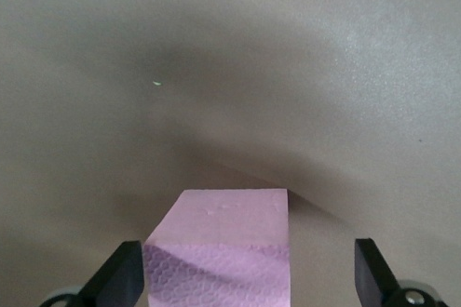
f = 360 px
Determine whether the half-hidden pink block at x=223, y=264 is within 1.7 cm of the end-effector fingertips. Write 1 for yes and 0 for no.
0
